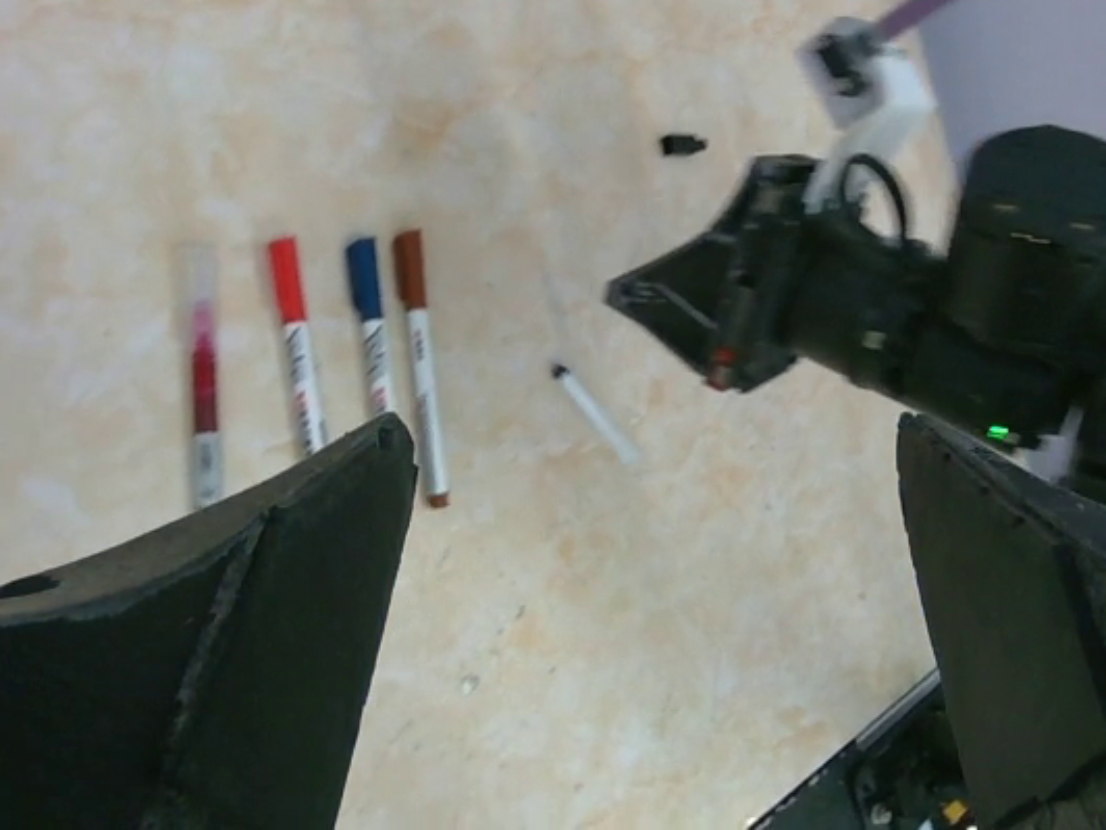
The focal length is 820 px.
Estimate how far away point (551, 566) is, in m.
0.444
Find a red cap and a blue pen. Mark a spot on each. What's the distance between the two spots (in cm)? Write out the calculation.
Red cap: at (283, 258), depth ~ 37.1 cm
Blue pen: at (362, 258), depth ~ 39.5 cm
Difference across the image ~ 2.8 cm
Depth difference = 39.5 - 37.1 = 2.4 cm
Distance = sqrt(difference across the image**2 + depth difference**2) = sqrt(2.8**2 + 2.4**2) = 3.7 cm
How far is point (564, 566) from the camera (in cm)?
44.9
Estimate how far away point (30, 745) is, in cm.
6.0
